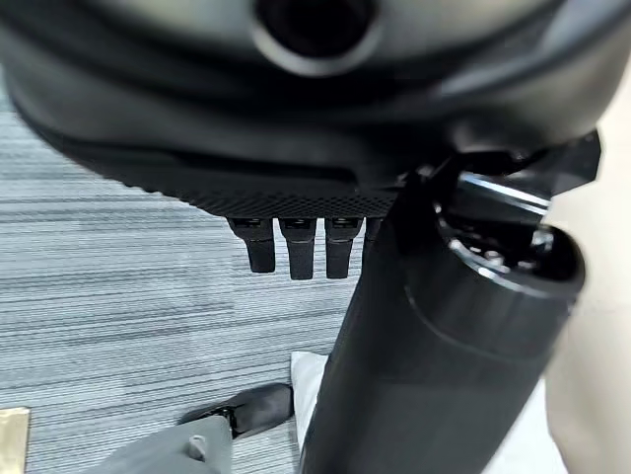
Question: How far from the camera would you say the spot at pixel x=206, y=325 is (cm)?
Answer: 58.8 cm

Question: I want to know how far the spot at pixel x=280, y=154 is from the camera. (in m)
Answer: 0.065 m

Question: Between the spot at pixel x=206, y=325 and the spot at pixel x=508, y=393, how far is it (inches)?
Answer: 23.7 in

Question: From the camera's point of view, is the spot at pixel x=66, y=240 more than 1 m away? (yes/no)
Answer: no

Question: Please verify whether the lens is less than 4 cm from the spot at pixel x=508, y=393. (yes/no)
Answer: no

